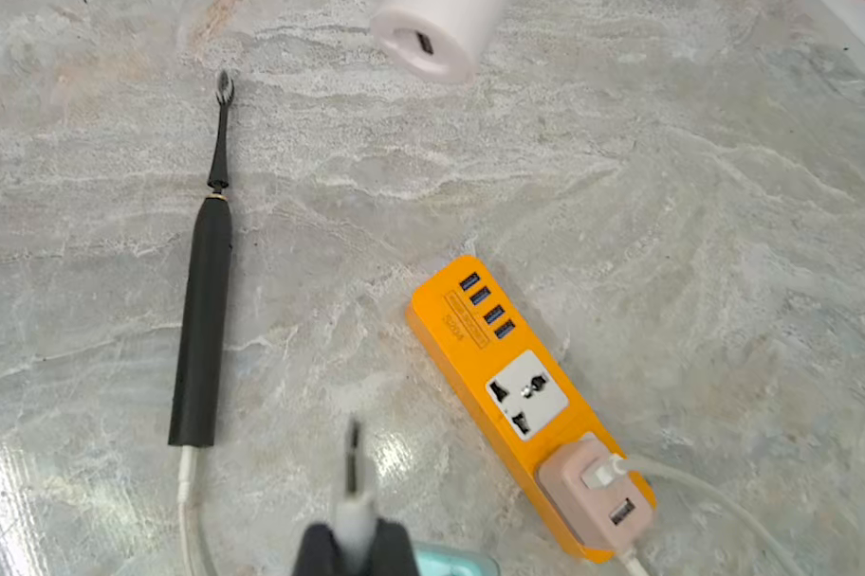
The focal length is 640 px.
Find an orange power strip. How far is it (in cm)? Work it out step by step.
Pixel: (520, 397)
Edges: (488, 439), (571, 382)
Apparent span = sqrt((571 - 488)^2 + (439 - 382)^2) = 101 px
Real span: about 5.4 cm
Distance from the camera = focal length * real span / apparent span = 640 * 5.4 / 101 = 34.2 cm
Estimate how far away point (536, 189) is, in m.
0.428
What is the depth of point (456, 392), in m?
0.368
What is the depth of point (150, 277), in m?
0.391
